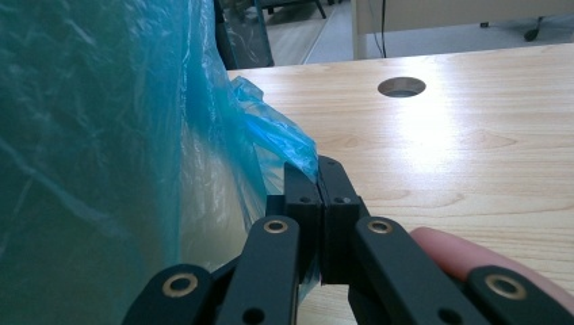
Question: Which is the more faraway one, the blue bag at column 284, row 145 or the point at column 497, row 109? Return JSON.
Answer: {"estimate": "point at column 497, row 109"}

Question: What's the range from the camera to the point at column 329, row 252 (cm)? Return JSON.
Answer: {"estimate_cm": 7.8}

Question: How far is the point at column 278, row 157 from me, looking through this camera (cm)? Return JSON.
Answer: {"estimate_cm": 11.2}

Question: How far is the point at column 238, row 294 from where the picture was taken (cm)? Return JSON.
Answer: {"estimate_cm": 5.1}

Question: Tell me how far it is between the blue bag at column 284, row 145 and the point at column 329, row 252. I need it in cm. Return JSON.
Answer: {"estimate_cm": 4.5}

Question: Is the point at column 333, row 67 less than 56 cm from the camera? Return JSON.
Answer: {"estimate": true}

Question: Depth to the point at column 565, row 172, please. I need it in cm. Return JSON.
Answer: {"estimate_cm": 19.6}

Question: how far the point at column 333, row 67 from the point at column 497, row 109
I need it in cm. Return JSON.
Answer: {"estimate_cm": 20.4}

